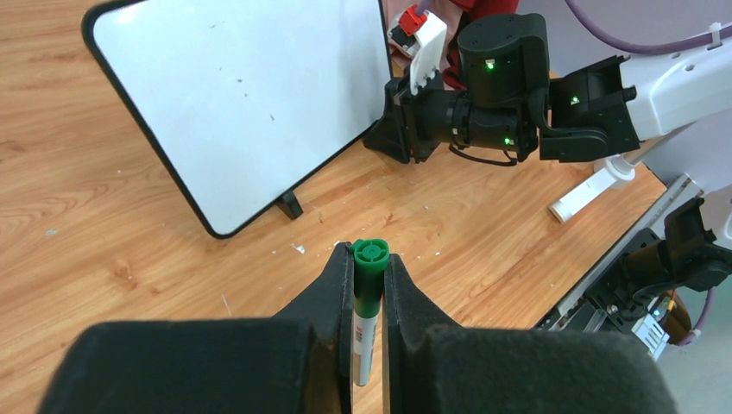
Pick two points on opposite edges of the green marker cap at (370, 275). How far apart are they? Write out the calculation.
True size ≈ 2.7 cm
Endpoints: (368, 239), (374, 315)
Size in the image = √((374 − 368)² + (315 − 239)²) = 76 px
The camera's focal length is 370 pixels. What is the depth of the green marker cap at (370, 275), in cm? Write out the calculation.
Distance from the camera = focal length × true size / size in the image = 370 × 2.7 / 76 = 13.1 cm
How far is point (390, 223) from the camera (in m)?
0.456
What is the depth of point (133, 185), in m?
0.386
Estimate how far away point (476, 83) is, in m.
0.317
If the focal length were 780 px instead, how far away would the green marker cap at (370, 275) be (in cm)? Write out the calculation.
Distance from the camera = focal length × true size / size in the image = 780 × 2.7 / 76 = 27.7 cm
